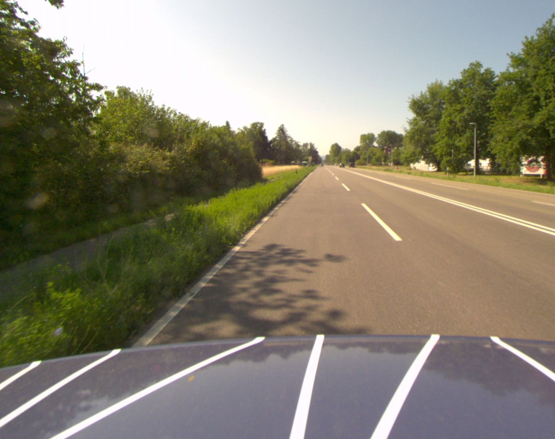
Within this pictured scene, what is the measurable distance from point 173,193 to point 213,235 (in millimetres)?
10150

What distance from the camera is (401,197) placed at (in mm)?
14585

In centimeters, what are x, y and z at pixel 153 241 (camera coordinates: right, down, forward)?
(-220, 34, 674)

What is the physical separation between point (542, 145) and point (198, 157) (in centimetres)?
3009

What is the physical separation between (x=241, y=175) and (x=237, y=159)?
1333mm

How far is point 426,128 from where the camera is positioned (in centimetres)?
5414

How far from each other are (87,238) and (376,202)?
971cm

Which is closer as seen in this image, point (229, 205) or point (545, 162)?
point (229, 205)

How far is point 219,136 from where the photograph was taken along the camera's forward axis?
79.6 feet

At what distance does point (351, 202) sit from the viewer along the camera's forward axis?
14019 mm

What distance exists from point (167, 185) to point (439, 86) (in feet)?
166

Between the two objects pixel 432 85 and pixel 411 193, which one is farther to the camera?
pixel 432 85

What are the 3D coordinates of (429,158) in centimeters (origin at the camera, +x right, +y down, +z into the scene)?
(2594, -1011, 5390)

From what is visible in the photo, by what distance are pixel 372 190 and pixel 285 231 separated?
38.7ft

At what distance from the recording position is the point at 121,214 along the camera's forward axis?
11.8 metres

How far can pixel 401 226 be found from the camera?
847 centimetres

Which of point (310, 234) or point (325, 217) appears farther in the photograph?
point (325, 217)

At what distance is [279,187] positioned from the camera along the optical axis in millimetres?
16903

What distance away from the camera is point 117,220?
11109 mm

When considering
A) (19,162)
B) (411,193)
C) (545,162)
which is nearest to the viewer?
(19,162)

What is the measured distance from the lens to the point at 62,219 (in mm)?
9826

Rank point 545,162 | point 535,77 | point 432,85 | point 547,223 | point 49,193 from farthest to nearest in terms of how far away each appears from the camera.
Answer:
1. point 432,85
2. point 545,162
3. point 535,77
4. point 49,193
5. point 547,223

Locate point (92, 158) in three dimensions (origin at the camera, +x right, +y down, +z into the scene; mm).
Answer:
(-6727, -2357, 13440)
